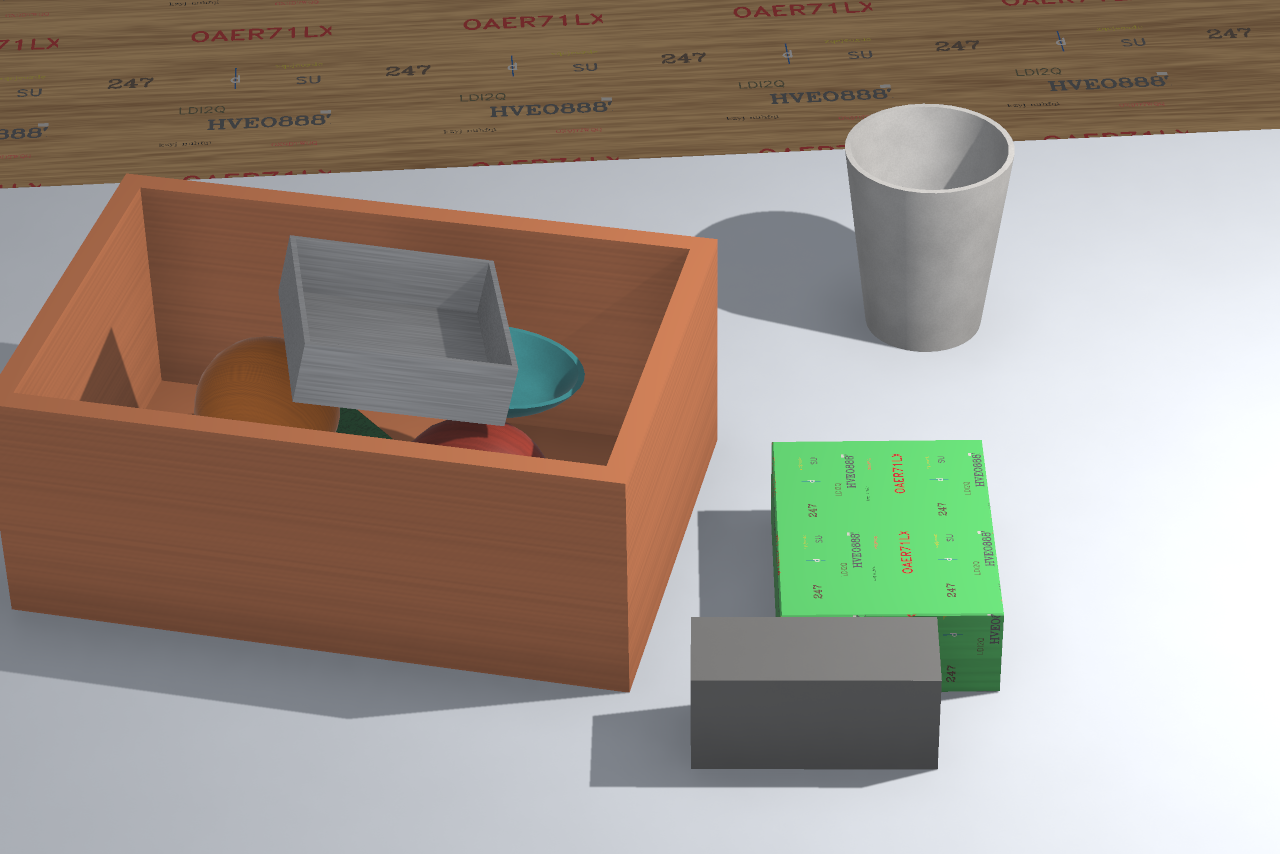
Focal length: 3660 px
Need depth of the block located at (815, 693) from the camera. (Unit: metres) 1.61
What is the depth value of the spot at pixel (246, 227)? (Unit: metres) 1.81
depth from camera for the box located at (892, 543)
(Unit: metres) 1.69
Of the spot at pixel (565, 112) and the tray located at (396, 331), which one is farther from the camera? spot at pixel (565, 112)
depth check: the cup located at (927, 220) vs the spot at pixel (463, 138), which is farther spot at pixel (463, 138)
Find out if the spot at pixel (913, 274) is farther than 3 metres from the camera No.
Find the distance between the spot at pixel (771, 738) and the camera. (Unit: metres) 1.63
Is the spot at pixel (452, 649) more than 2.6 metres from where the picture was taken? No.
